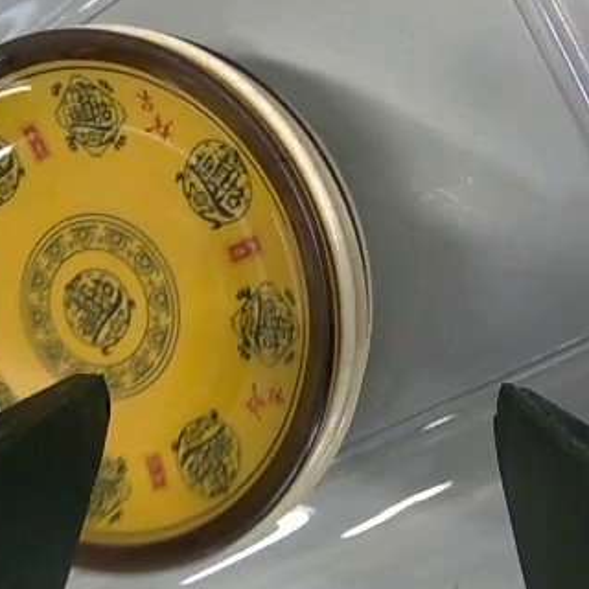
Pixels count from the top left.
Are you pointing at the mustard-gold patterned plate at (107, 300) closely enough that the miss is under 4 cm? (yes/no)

No.

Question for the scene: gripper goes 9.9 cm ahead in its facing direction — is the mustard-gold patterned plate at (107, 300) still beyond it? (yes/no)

No.

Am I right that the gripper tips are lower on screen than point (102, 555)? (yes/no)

No.

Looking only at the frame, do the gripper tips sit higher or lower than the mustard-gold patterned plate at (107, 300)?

Lower.

